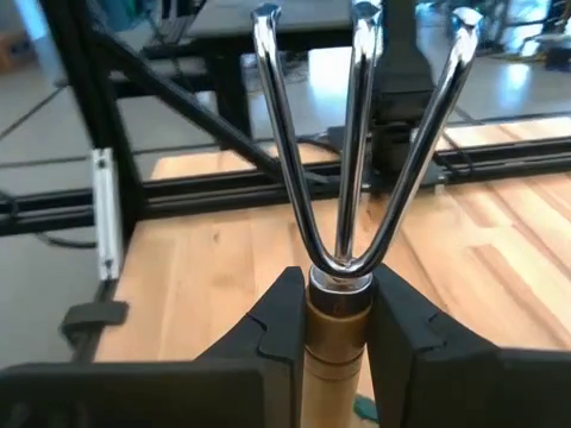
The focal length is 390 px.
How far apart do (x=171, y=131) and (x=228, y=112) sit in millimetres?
2063

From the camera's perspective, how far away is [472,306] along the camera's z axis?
1.219ft

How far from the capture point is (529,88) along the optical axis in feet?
10.79

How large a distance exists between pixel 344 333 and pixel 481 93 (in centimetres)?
376.1

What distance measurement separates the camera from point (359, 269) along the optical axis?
0.09 meters

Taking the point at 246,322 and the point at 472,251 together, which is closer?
the point at 246,322

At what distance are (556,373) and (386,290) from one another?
50 millimetres

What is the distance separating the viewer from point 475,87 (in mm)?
3400

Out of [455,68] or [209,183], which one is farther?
[209,183]

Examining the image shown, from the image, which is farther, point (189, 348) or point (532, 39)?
point (532, 39)

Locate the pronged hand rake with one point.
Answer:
(349, 155)

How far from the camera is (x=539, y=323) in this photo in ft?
1.14

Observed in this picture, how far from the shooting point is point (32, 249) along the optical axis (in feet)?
5.72

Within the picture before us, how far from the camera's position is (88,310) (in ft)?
1.26

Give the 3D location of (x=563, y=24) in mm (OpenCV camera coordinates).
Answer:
(2973, -2030, 4056)

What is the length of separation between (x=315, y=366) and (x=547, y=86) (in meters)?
4.11

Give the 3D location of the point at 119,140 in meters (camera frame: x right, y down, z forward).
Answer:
(-0.197, -0.087, 0.460)

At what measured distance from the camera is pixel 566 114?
2.82 meters
